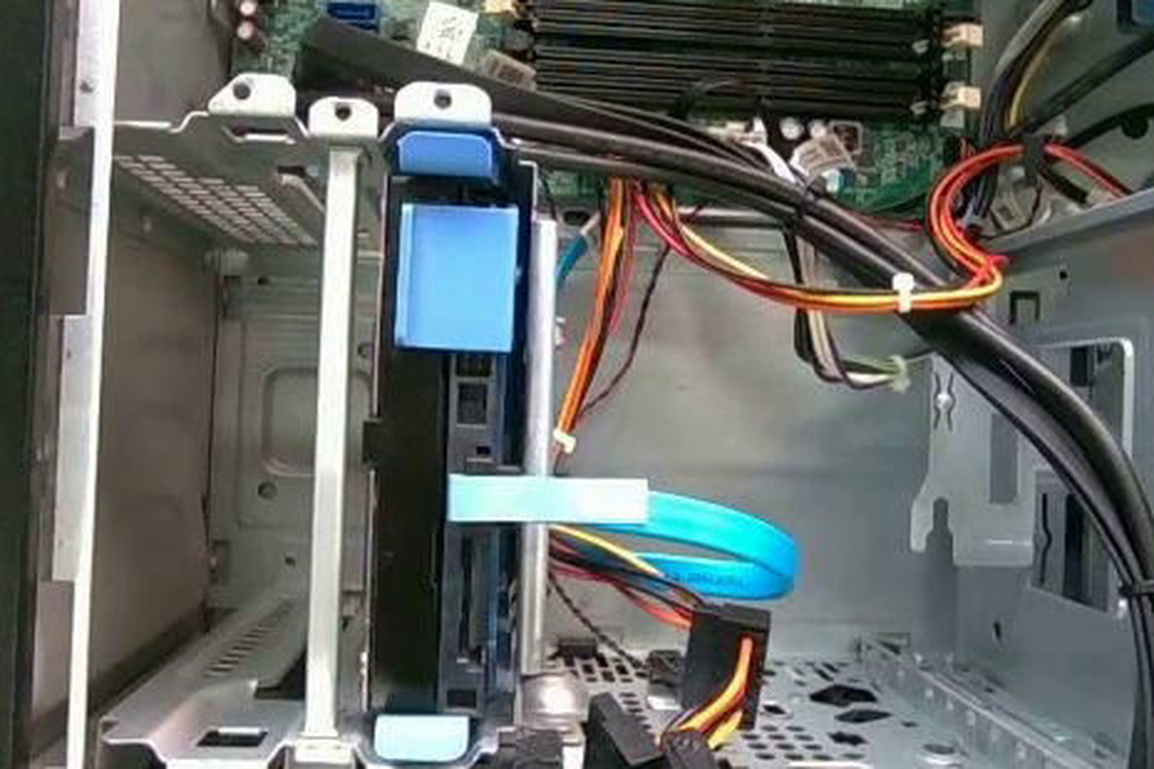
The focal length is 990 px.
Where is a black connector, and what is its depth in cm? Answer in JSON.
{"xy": [723, 623], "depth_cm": 19.0}
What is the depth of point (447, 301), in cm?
17.7
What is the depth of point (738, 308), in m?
0.34
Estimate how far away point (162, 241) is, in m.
0.26
